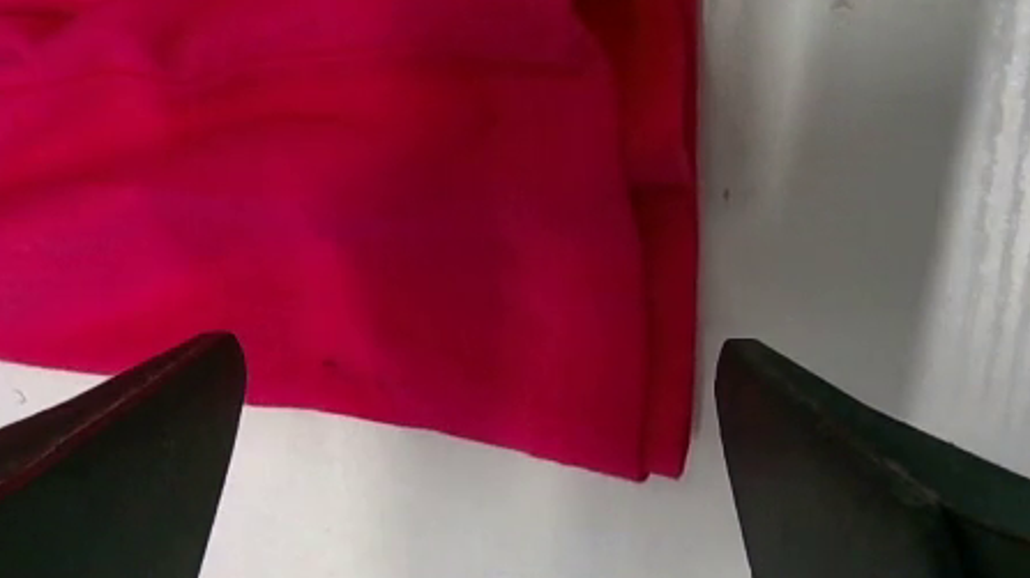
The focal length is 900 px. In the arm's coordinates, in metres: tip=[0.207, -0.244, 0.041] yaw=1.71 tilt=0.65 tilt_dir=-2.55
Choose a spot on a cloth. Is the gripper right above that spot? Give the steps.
Cloth: at (256, 12)
Where the gripper would land: (517, 310)
Gap right in the image ~ -0.049 m
Gap up in the image ~ 0.053 m
Image right, in the arm's axes = (cos(yaw), sin(yaw)) = (cos(1.71), sin(1.71)) = (-0.139, 0.990)
Image up, in the arm's axes = (-sin(yaw), cos(yaw)) = (-0.990, -0.139)
Move = gap right * image right + gap up * image up = -0.049 * (-0.139, 0.990) + 0.053 * (-0.990, -0.139) = (-0.046, -0.056) m
New position = tip + move = (0.207, -0.244) + (-0.046, -0.056) = (0.161, -0.300) m
Distance to move = sqrt((-0.046)**2 + (-0.056)**2) = 0.072 m
Lined up (within 0.02 m)? 0.072 >= 0.02, so no
